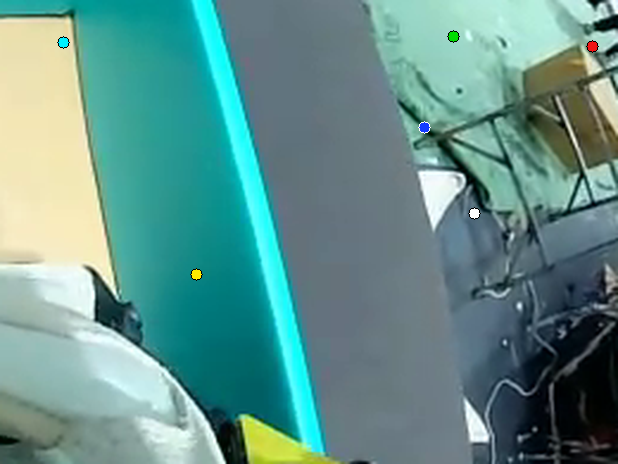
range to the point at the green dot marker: 2.11 m.
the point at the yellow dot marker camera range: 0.18 m.
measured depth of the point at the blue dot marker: 1.77 m.
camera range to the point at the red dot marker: 3.98 m.
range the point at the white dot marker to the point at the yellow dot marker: 1.84 m.
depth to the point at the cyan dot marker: 0.25 m.
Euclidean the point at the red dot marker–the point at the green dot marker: 2.91 m.
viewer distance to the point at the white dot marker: 1.88 m.
